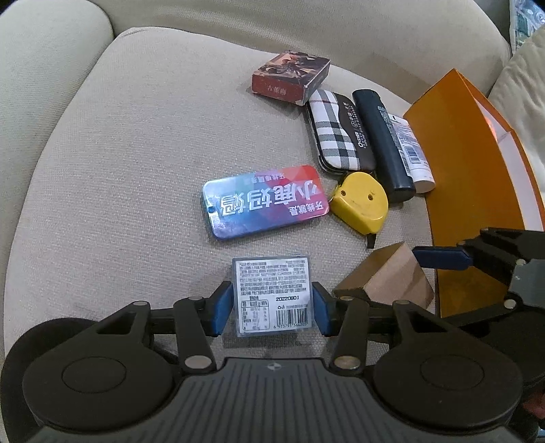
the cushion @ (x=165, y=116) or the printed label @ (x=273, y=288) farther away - the cushion
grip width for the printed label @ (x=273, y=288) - 38 millimetres
